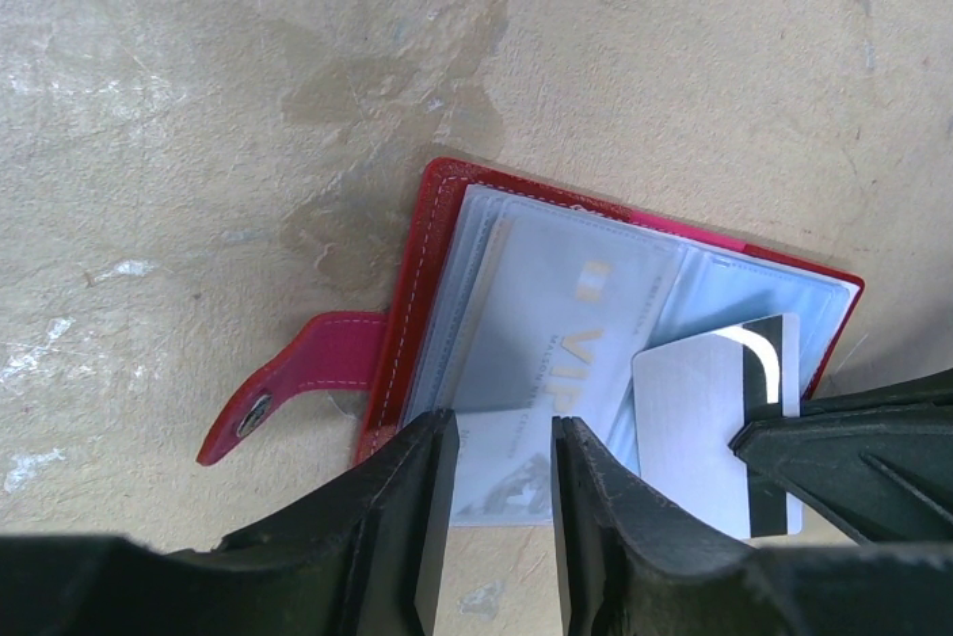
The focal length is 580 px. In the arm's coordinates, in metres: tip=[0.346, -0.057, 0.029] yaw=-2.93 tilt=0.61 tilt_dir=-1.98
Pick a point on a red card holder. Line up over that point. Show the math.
Red card holder: pixel (353, 351)
Going straight down, the gripper lands at: (488, 408)
Error right in the image ≈ -0.033 m
Error up in the image ≈ 0.018 m
Image right, in the arm's axes = (cos(yaw), sin(yaw)) = (cos(-2.93), sin(-2.93)) = (-0.978, -0.210)
Image up, in the arm's axes = (-sin(yaw), cos(yaw)) = (0.210, -0.978)
Move = error right · image right + error up · image up = -0.033 · (-0.978, -0.210) + 0.018 · (0.210, -0.978) = (0.036, -0.011) m
New position = tip + move = (0.346, -0.057) + (0.036, -0.011) = (0.382, -0.068) m
Length of the move = √(0.036² + (-0.011)²) = 0.038 m
Lined up already (within 0.02 m)? 0.038 ≥ 0.02, so no
